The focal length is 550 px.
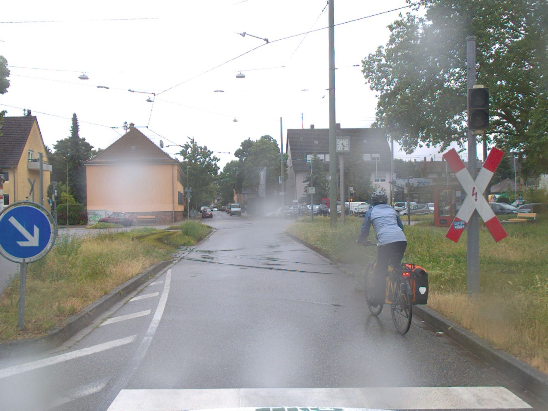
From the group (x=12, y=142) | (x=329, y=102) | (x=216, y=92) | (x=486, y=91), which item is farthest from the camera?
(x=12, y=142)

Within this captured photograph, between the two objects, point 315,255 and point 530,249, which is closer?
point 530,249

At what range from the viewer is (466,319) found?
678 centimetres

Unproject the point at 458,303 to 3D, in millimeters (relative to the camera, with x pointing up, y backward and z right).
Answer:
(-1203, -7103, 2358)

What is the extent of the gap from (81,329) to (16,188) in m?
66.6

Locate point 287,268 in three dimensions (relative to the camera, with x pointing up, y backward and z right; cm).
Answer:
(-144, -1340, 34)

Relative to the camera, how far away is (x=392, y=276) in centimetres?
694

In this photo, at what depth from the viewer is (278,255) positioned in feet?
55.6

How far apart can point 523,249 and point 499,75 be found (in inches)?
727

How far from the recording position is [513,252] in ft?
40.7

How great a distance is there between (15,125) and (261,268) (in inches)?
2651

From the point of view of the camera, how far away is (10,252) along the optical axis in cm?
629

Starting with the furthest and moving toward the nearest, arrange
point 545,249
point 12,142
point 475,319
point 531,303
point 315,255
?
point 12,142 > point 315,255 > point 545,249 > point 475,319 > point 531,303

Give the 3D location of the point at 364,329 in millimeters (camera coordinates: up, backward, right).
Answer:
(-1400, -6535, 1063)

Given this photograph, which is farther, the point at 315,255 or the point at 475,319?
the point at 315,255

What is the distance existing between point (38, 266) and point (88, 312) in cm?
441

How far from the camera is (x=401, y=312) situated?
6543mm

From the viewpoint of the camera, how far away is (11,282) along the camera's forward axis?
29.5 feet

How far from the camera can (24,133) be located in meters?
70.2

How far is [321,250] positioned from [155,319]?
1081 cm

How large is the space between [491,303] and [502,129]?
32485 mm

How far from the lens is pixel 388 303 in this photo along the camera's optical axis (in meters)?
6.98

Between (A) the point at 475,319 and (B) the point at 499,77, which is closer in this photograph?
(A) the point at 475,319
